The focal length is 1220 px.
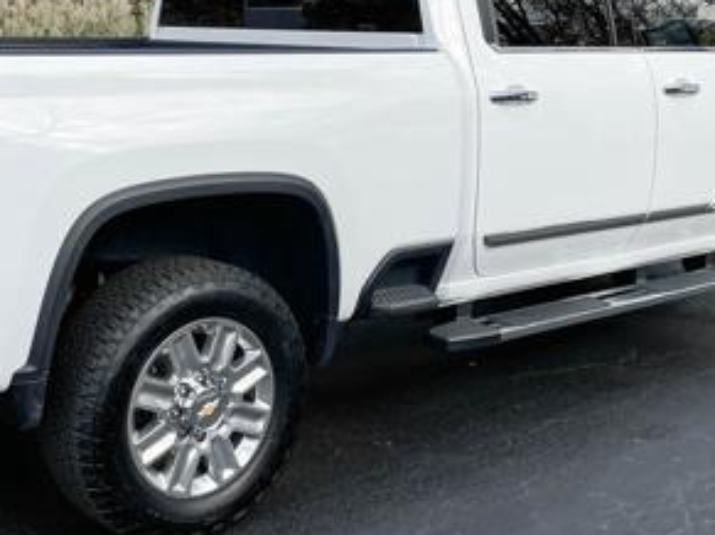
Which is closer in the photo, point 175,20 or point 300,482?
point 300,482

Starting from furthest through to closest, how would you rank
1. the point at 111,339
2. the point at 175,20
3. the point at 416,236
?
1. the point at 175,20
2. the point at 416,236
3. the point at 111,339

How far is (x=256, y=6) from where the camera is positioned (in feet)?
16.4

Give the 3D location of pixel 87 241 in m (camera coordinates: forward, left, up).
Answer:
(3.22, 0.73, 0.07)

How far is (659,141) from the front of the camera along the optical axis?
497cm

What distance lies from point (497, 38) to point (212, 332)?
155cm

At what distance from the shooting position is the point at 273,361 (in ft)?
12.3

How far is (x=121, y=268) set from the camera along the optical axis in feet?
12.0

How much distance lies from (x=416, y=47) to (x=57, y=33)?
5.60 metres

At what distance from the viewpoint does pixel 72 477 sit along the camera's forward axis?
3.38 m

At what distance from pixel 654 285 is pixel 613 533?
1.55 m

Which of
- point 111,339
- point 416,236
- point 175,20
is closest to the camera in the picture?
point 111,339

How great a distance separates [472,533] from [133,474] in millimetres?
1116

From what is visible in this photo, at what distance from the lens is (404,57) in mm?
3975

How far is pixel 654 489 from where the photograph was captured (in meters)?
4.29

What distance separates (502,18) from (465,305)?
3.45 ft

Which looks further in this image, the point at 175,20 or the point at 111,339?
the point at 175,20

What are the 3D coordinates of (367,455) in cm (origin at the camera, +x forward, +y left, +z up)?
(449, -3, -68)

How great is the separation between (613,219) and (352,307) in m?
1.36

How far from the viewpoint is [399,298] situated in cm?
415

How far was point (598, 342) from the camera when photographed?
19.8 ft

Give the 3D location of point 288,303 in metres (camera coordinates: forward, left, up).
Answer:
(4.06, 0.23, -0.12)
